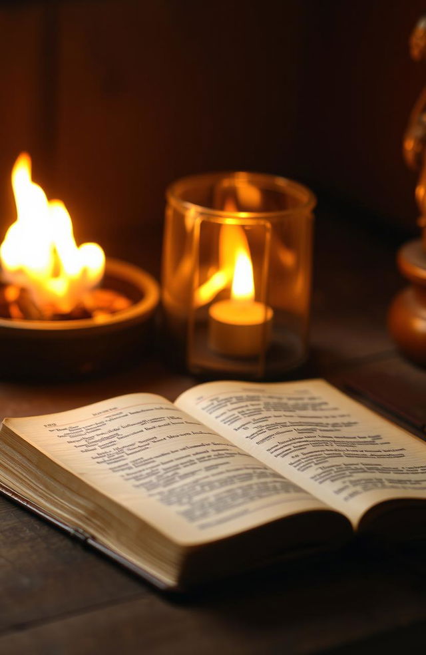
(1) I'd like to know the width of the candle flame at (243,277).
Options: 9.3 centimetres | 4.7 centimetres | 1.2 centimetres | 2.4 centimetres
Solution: 1.2 centimetres
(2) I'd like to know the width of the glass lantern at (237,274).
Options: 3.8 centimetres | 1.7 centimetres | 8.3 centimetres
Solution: 8.3 centimetres
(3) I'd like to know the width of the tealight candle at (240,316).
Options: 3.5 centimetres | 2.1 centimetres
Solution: 3.5 centimetres
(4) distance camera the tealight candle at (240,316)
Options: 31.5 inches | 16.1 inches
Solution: 31.5 inches
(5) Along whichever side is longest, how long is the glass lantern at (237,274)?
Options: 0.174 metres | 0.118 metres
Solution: 0.118 metres
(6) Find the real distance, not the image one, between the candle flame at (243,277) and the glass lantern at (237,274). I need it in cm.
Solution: 0.4 centimetres.
